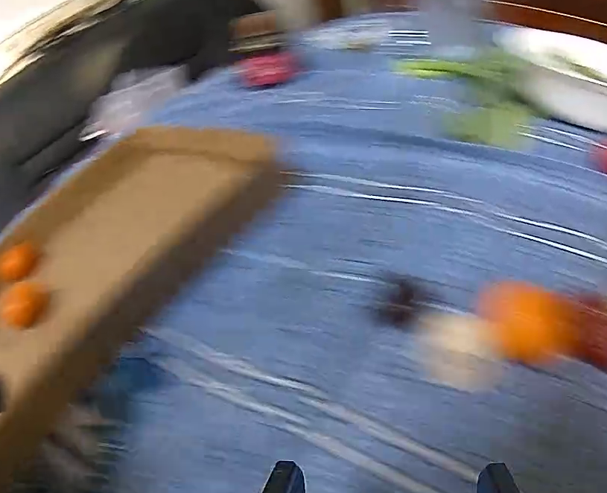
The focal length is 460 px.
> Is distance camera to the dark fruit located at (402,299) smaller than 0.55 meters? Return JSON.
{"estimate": true}
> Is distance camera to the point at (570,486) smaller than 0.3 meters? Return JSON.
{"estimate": true}
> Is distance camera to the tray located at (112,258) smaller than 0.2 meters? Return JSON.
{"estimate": false}
